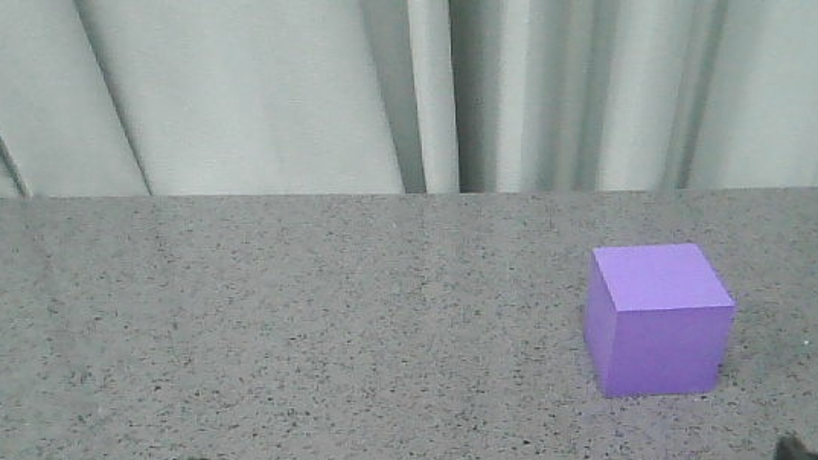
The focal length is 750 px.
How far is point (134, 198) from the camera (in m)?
0.580
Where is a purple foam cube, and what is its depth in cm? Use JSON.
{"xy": [658, 305], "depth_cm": 37.8}
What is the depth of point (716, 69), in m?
0.587
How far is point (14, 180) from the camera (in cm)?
57.6
